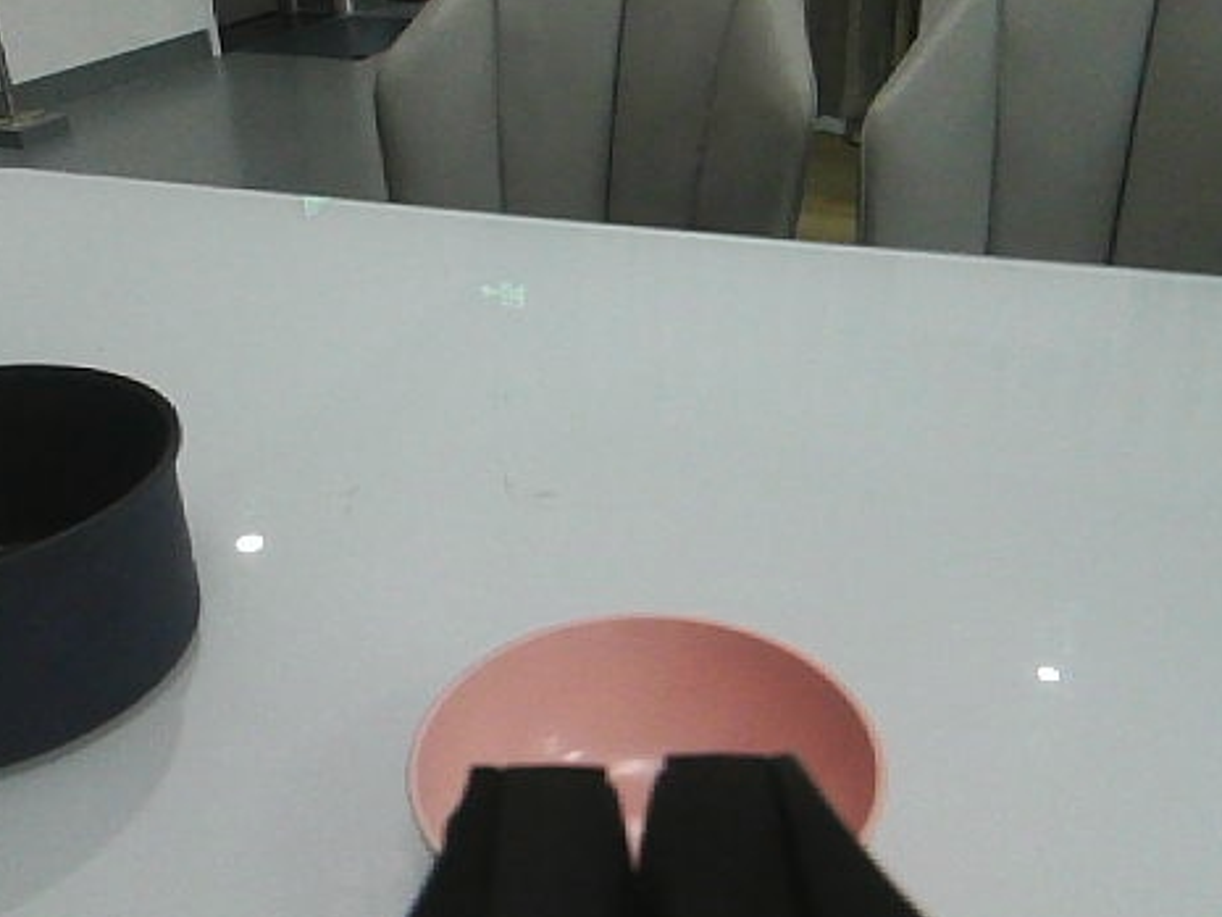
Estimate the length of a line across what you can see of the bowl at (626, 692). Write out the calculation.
Real size ≈ 13.1 cm
Opposite edges: (419, 731), (873, 731)
Size in pixels = 873 − 419 = 454 px
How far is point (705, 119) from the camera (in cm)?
134.4
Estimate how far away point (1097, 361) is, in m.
0.736
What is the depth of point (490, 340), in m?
0.780
